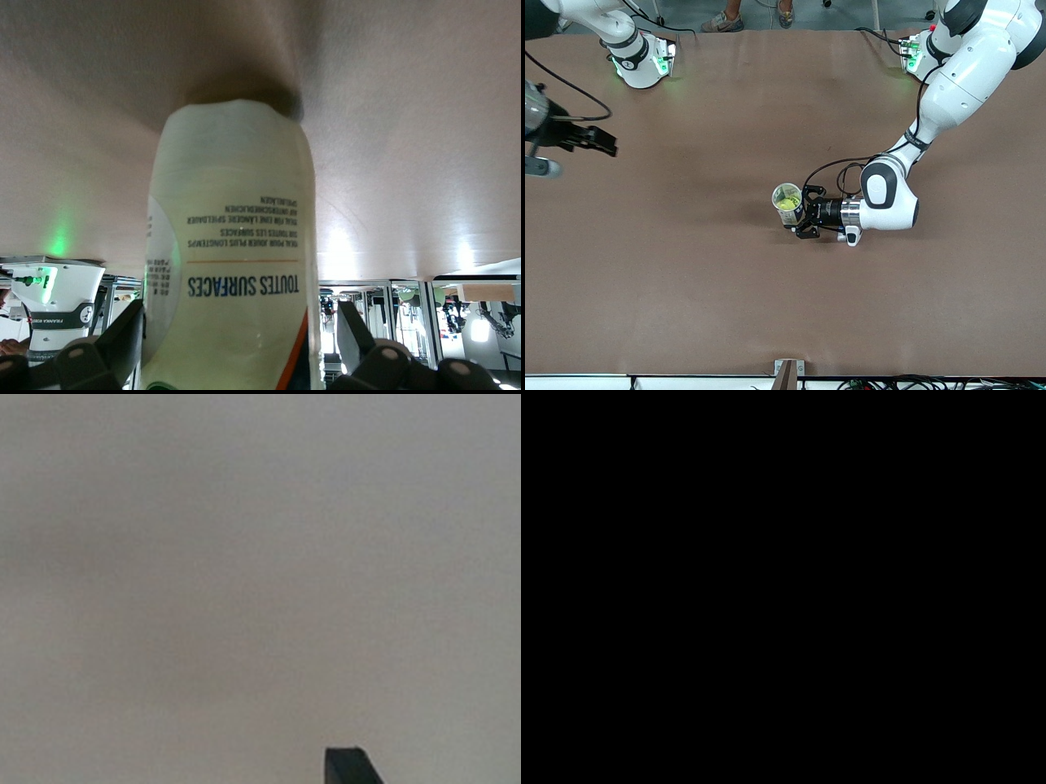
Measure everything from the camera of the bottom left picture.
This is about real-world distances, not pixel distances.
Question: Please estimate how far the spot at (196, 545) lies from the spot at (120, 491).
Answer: Just about 7.4 centimeters.

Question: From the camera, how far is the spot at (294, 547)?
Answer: Looks like 61.1 centimeters.

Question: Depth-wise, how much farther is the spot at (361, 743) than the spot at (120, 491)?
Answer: Roughly 10.6 centimeters.

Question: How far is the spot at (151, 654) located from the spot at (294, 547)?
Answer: Just about 14.8 centimeters.

